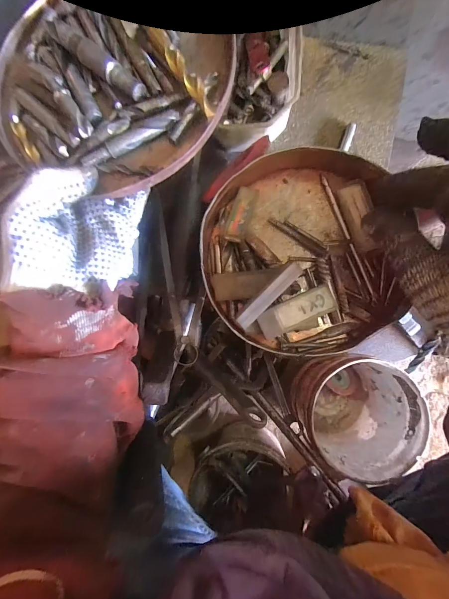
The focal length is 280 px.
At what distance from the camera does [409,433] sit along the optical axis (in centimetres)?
48.7

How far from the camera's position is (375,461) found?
49.3 cm

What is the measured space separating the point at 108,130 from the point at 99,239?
82 millimetres

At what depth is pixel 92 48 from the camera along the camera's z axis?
0.215 meters

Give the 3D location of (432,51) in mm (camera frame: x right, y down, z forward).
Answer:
(265, -317, 354)

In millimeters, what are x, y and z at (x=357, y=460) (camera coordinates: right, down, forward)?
(243, 294, 507)

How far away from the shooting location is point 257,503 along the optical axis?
560 mm

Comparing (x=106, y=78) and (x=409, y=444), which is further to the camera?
(x=409, y=444)

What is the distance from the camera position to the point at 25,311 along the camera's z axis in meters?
0.195

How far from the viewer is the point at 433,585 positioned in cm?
20.0

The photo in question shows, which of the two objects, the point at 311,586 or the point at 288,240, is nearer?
the point at 311,586

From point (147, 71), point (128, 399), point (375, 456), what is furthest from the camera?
point (375, 456)

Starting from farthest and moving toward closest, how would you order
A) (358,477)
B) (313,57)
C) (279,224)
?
1. (358,477)
2. (313,57)
3. (279,224)

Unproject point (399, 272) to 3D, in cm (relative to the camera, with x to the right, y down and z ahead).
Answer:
(13.5, -2.1, 21.4)

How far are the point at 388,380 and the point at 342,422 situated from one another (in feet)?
0.514

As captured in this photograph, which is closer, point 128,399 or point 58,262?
point 58,262

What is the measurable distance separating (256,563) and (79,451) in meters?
0.165

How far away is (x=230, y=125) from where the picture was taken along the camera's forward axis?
1.052ft

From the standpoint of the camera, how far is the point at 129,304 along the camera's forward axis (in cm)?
34.7

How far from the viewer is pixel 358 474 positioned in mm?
460

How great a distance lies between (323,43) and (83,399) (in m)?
0.501

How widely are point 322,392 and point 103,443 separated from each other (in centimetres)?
52.1
